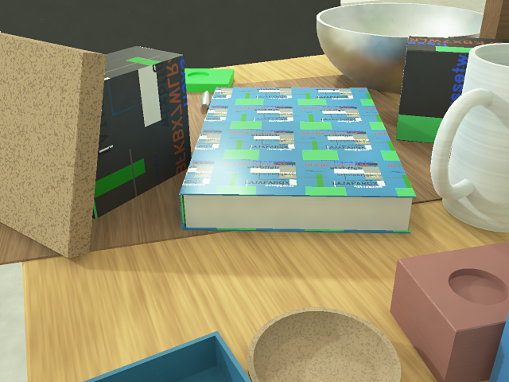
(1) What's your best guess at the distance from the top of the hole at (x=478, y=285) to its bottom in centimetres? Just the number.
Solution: 0.4
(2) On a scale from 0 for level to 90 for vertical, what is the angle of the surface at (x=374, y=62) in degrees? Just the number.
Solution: 67
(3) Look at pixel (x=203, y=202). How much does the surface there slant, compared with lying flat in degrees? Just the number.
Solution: 90
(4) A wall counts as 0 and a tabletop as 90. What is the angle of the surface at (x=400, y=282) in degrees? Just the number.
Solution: 0
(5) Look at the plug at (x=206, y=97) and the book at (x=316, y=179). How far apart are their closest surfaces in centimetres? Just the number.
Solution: 1.2
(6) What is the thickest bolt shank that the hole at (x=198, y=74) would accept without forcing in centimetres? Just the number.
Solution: 2.6
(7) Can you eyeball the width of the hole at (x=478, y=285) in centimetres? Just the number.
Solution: 2.6
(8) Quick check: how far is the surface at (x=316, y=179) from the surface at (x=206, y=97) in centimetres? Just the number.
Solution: 23.9
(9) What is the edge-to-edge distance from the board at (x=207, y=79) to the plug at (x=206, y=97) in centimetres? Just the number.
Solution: 1.3
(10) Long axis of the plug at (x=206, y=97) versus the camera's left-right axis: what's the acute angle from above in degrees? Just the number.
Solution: 89
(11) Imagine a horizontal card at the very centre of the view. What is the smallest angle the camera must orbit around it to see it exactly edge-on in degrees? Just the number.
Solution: 29
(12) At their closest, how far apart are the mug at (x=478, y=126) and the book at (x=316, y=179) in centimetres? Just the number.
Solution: 1.2
